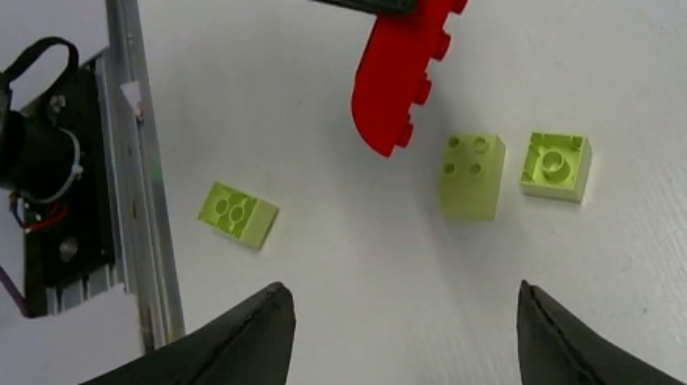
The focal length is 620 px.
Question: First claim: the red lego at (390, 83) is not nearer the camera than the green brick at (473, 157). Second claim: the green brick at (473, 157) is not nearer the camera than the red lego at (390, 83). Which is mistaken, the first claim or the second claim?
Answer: the first claim

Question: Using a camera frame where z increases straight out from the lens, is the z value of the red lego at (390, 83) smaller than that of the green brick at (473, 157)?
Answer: yes

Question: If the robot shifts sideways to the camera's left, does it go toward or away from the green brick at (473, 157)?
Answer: away from

